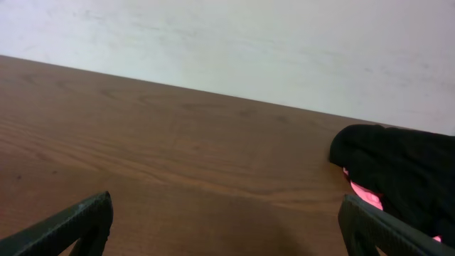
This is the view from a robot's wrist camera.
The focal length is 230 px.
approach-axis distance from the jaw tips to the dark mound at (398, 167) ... 23.4 cm
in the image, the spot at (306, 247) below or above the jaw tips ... Below
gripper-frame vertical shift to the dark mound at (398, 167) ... Down 13.8 cm
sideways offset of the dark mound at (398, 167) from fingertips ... Right 27.4 cm
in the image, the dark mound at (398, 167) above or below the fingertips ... Above
